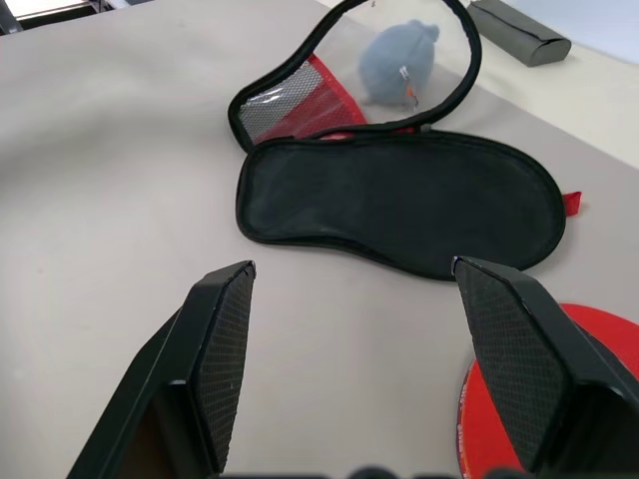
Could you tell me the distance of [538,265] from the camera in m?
0.23

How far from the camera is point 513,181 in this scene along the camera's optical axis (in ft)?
0.90

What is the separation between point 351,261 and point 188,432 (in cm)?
18.9

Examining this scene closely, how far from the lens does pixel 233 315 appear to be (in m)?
0.08

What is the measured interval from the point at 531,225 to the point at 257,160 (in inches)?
7.80

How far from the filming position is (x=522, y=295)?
74 mm

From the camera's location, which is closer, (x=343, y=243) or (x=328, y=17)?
(x=343, y=243)

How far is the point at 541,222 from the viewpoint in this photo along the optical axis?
0.827ft

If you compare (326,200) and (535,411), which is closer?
(535,411)

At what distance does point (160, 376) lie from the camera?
6.1cm

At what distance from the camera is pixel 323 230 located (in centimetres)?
25.8

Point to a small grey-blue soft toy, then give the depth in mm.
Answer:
[396,61], 347 mm

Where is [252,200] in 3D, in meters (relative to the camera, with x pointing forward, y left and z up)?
(0.281, 0.044, 0.028)

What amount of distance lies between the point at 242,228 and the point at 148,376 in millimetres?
210

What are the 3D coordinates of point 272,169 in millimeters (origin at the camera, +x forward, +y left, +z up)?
(299, 32, 53)

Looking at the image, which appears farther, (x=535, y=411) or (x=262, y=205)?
(x=262, y=205)

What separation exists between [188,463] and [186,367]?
17mm

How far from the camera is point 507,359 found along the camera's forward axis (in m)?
0.08
